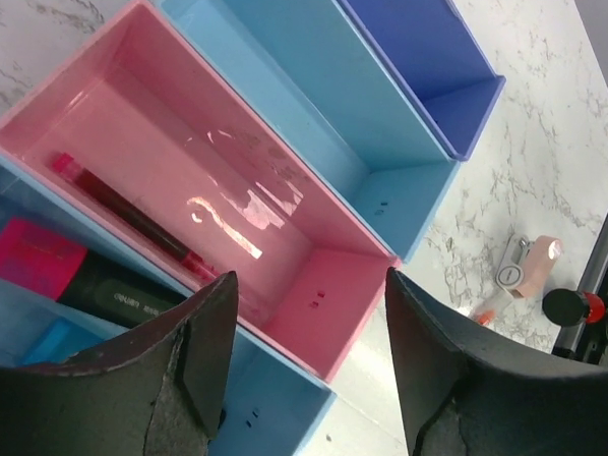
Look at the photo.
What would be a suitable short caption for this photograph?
Gripper above pink and blue bins
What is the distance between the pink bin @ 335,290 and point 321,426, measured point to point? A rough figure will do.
Around 12 centimetres
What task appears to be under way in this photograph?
The gripper appears to be sorting pen-like items into or out of open bins.
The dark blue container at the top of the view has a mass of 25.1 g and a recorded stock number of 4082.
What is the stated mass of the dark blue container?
The stated mass of the dark blue container is 25.1 g.
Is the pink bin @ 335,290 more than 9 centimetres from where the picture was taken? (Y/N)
Y
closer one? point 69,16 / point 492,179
Point 69,16
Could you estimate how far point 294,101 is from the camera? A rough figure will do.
Around 26 centimetres
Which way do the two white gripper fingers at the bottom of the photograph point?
The fingers are black, not white; they point upward.
